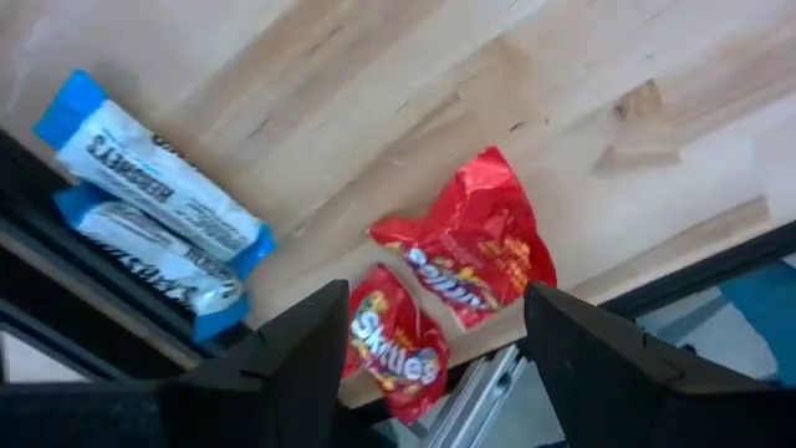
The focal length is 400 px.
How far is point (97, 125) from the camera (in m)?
0.138
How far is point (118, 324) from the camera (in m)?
0.196
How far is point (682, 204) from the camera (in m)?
0.175
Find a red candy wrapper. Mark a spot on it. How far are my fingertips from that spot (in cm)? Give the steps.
Where the fingertips would meet: at (438, 298), depth ≈ 11.0 cm
Red candy wrapper: at (470, 248), depth ≈ 15.7 cm
Forward = object depth − fingertip depth = 15.7 − 11.0 = 4.7 cm
Right of the fingertips ≈ 1.7 cm
Down from the fingertips ≈ -1.1 cm
Total distance = √(forward² + right² + down²) = √(4.7² + 1.7² + (-1.1)²) = 5.1 cm
